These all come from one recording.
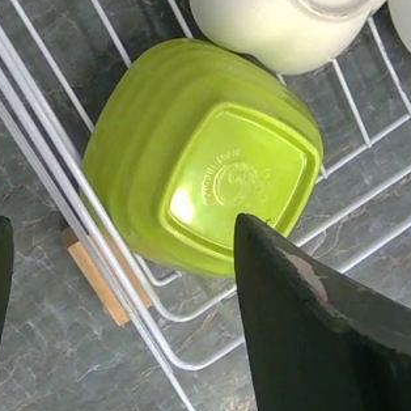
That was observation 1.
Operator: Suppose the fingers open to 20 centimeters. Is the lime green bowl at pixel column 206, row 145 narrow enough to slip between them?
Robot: Yes
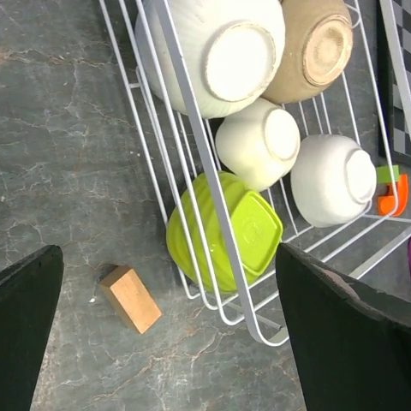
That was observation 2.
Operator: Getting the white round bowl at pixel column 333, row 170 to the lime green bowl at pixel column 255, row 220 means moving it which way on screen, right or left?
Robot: Left
